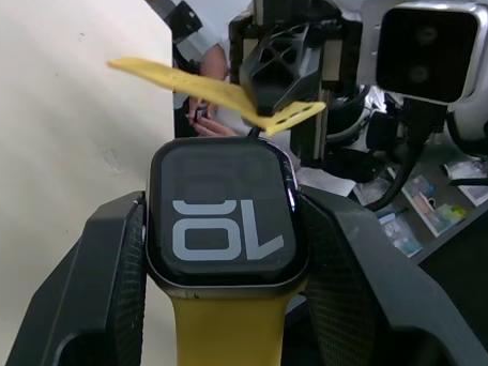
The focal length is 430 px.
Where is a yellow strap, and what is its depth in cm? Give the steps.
Pixel: (228, 338)
Edge pixels: (178, 358), (279, 356)
Apparent span = sqrt((279 - 178)^2 + (358 - 356)^2) = 101 px
Actual span: about 2.2 cm
Depth = focal length * actual span / apparent span = 430 * 2.2 / 101 = 9.4 cm
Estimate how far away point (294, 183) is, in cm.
9.8
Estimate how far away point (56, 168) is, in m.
0.218
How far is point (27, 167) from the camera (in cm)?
20.3
